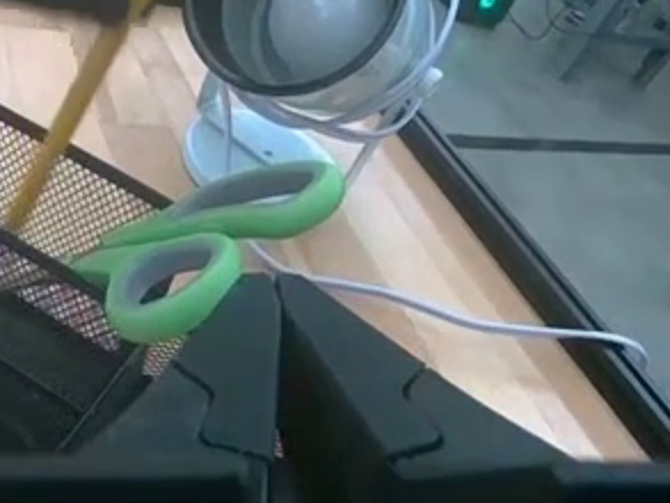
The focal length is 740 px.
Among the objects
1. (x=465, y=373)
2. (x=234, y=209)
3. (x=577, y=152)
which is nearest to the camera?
(x=234, y=209)

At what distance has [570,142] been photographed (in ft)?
9.560

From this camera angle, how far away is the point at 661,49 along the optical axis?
3.667 metres

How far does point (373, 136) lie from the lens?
41.5 cm

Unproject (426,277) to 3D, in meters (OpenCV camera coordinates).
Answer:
(0.053, 0.015, 0.473)

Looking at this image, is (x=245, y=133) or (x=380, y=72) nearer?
(x=380, y=72)

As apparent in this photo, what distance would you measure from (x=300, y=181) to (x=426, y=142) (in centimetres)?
36.1

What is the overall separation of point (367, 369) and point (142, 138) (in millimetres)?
404

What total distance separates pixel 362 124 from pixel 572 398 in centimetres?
19.3

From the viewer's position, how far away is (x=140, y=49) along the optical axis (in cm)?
52.8

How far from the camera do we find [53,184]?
0.268 metres

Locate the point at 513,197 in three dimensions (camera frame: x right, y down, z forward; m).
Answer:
(0.539, -0.173, 2.444)

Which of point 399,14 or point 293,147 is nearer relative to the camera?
point 399,14

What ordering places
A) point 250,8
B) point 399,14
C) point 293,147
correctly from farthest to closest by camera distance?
1. point 293,147
2. point 250,8
3. point 399,14

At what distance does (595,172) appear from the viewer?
9.185 ft

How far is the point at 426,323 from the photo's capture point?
0.442 metres

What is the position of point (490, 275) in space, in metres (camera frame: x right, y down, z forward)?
(0.096, 0.014, 0.502)

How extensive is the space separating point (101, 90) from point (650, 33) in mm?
3596

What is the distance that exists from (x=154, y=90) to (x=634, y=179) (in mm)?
2675

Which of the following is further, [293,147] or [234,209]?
[293,147]

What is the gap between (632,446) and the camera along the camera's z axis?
0.442 m

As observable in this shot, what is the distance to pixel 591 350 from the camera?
0.471 m

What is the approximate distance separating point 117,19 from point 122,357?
0.149 metres
